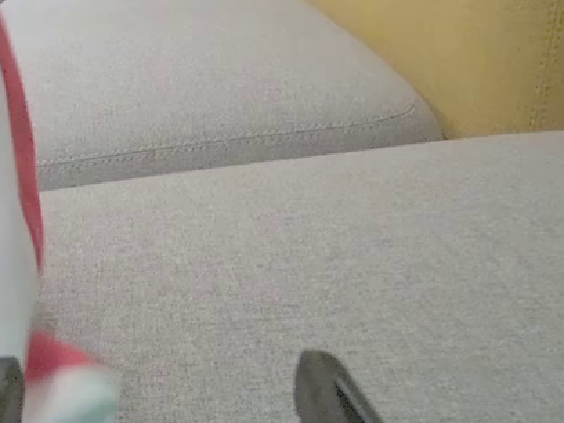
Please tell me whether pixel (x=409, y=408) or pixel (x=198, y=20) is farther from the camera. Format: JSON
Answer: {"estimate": "pixel (x=198, y=20)"}
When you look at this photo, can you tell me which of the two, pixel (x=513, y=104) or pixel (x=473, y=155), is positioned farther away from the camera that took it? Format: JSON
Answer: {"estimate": "pixel (x=513, y=104)"}
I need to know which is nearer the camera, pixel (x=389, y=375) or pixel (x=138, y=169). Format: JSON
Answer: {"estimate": "pixel (x=389, y=375)"}
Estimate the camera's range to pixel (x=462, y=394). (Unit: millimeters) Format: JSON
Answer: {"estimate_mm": 230}
